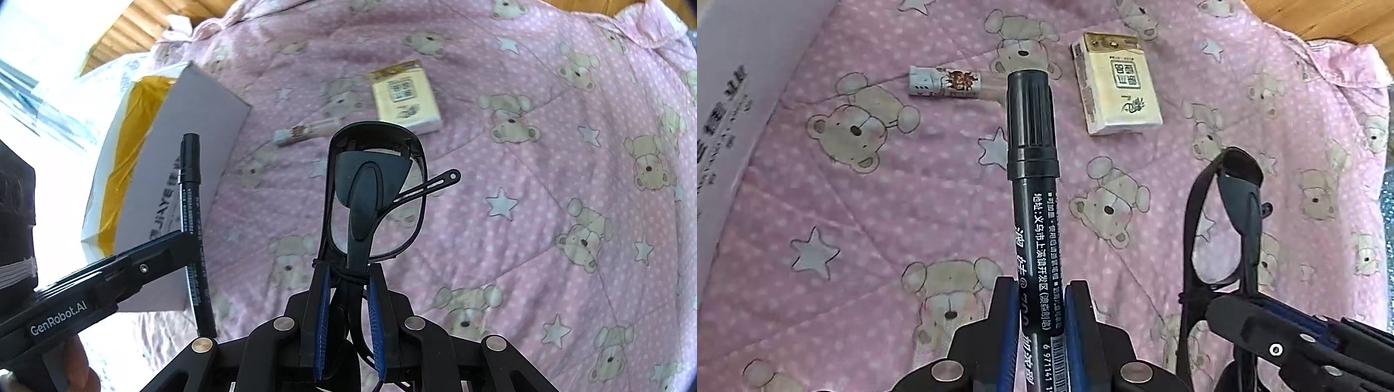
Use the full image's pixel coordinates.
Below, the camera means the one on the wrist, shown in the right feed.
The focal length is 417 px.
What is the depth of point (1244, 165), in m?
0.191
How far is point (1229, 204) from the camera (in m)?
0.178
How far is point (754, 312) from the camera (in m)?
0.188
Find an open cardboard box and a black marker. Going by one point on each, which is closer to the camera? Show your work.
Open cardboard box: pixel (723, 130), depth ≈ 15.3 cm
Black marker: pixel (1032, 190), depth ≈ 12.3 cm
Depths: 12.3 < 15.3
Closer to the camera: black marker
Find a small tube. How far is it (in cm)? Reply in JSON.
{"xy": [948, 80], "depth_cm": 25.8}
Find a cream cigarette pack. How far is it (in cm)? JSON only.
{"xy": [1118, 82], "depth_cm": 29.3}
